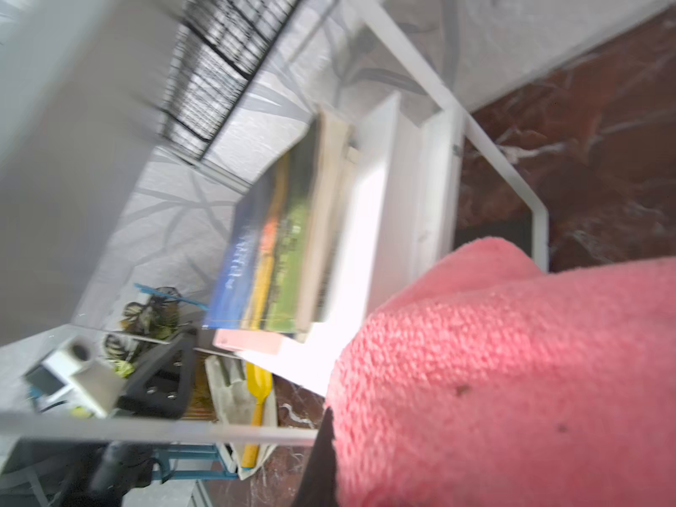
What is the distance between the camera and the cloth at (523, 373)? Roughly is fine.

6 centimeters

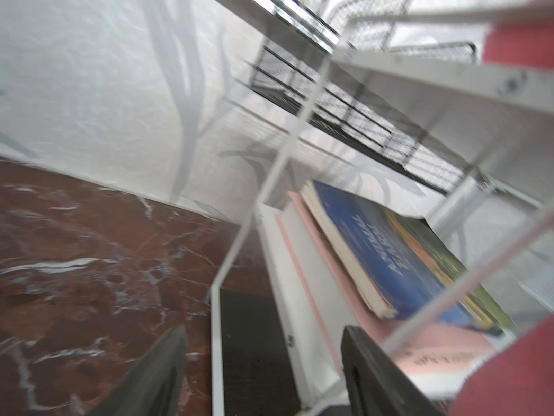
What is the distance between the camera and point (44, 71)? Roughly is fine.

34 centimeters

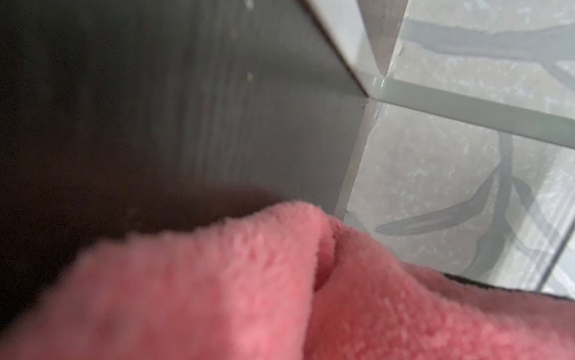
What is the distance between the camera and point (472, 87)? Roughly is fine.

38 centimeters

